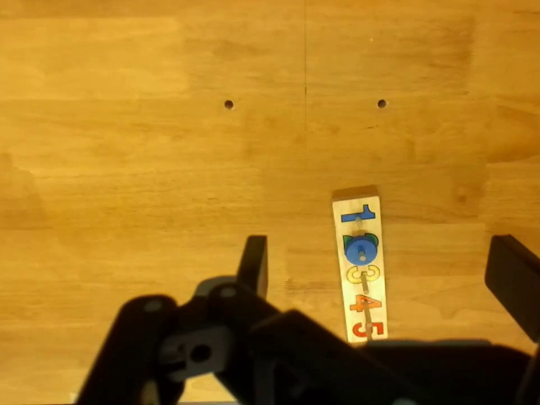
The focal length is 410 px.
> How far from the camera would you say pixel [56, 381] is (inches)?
It's roughly 24.9 in from the lens.
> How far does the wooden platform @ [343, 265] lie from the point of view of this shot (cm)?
I'd say 50.0 cm.
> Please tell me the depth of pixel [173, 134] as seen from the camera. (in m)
I'd say 0.455 m.
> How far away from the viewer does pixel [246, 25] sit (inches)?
It's about 15.9 in away.
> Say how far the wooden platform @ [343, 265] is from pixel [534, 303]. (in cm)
Looks like 37.9 cm.
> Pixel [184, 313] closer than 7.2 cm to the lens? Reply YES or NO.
NO
